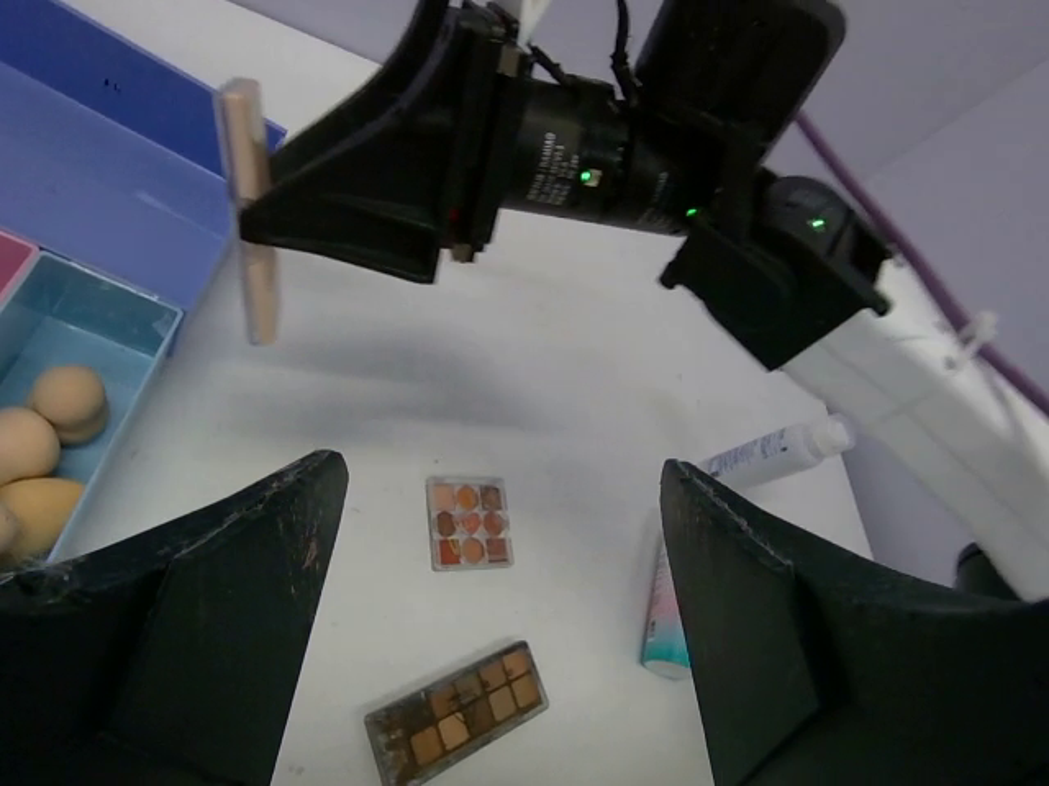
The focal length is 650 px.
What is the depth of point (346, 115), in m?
0.28
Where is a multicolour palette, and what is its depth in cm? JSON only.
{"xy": [420, 736], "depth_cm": 41.6}
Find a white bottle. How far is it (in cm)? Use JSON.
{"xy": [795, 449], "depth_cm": 57.9}
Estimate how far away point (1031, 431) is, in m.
0.27
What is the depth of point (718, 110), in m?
0.26
